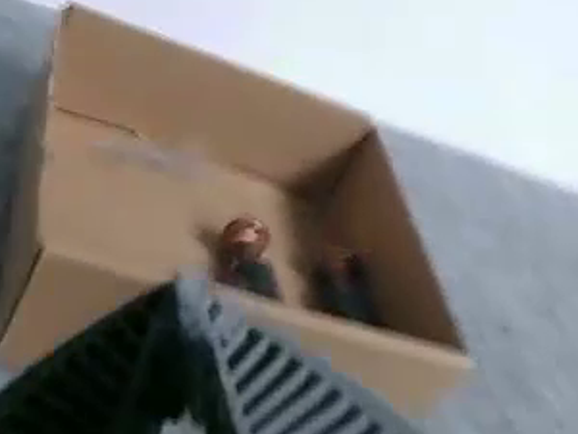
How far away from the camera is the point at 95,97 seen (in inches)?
14.72

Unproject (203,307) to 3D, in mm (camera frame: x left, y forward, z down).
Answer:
(12, 122, 13)

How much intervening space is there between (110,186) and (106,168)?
0.038 feet

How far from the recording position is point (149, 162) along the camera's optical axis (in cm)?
38.1

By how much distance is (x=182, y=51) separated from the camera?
0.369m

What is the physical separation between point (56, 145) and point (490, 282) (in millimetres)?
230

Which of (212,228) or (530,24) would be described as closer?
(212,228)

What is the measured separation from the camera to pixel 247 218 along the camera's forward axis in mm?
353

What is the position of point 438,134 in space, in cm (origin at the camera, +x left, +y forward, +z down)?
(-9.5, 55.9, -5.3)

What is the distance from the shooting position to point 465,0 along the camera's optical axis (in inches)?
19.80

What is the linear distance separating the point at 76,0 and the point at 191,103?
0.116 metres

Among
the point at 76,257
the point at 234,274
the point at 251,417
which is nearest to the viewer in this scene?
the point at 251,417

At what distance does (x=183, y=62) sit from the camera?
372 mm

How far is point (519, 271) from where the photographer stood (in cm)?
47.9

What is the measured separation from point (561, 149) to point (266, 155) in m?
0.260

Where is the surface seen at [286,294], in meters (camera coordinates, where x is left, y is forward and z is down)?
(0.001, 0.359, 0.032)

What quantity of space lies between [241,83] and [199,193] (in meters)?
0.052

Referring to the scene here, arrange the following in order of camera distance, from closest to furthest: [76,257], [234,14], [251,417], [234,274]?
1. [251,417]
2. [76,257]
3. [234,274]
4. [234,14]

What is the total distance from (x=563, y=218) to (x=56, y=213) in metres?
0.351

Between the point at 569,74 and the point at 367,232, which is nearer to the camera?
the point at 367,232

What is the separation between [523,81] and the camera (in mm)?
546

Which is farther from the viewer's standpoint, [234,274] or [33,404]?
[234,274]

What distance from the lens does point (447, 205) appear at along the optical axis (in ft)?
1.643
